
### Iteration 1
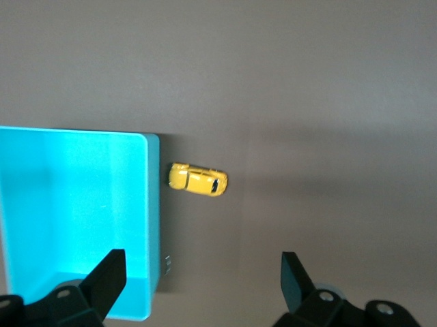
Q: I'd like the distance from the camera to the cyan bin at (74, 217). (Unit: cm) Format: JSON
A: {"result_cm": 52.6}
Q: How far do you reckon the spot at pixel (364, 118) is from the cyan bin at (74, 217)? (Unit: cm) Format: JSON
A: {"result_cm": 58.4}
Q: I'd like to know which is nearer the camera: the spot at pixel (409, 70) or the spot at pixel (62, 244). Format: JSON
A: {"result": "spot at pixel (409, 70)"}
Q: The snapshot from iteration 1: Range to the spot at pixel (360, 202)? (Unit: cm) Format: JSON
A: {"result_cm": 50.1}

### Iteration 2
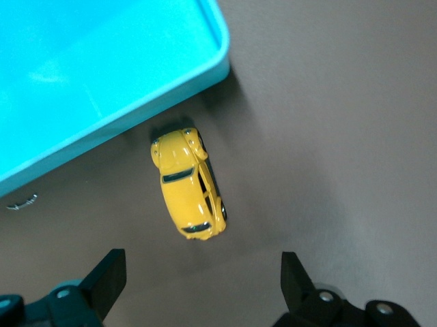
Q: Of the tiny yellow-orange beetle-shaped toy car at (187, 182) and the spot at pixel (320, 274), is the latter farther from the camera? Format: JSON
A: {"result": true}
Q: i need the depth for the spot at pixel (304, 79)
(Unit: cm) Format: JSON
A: {"result_cm": 23.0}
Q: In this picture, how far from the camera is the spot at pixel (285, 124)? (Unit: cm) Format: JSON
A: {"result_cm": 24.0}

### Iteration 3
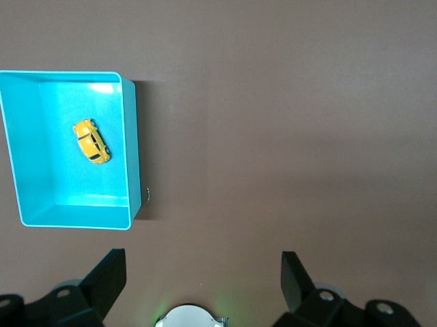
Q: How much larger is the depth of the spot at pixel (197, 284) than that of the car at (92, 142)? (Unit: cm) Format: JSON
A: {"result_cm": 11.9}
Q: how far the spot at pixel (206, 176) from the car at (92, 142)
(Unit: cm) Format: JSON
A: {"result_cm": 26.8}
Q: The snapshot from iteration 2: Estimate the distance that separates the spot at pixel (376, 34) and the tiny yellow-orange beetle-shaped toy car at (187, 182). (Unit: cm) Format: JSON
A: {"result_cm": 19.9}
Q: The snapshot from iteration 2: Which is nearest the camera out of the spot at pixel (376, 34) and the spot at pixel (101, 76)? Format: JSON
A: {"result": "spot at pixel (376, 34)"}
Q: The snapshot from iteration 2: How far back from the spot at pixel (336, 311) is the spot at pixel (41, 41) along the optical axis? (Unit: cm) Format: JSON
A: {"result_cm": 15.6}
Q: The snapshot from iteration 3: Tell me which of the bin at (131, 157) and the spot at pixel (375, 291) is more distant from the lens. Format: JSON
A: {"result": "spot at pixel (375, 291)"}
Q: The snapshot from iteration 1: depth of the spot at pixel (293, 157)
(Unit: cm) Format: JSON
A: {"result_cm": 48.8}
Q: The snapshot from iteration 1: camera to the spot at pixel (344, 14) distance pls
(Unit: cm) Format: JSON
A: {"result_cm": 43.7}
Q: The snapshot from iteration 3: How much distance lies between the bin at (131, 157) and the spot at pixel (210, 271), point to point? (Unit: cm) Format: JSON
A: {"result_cm": 36.7}
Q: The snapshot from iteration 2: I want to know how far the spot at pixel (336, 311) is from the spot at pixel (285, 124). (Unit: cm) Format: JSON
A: {"result_cm": 17.1}
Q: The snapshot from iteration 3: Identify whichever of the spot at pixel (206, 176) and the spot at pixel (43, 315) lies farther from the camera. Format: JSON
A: {"result": "spot at pixel (206, 176)"}
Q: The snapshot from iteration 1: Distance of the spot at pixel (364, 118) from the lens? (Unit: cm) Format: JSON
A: {"result_cm": 47.0}
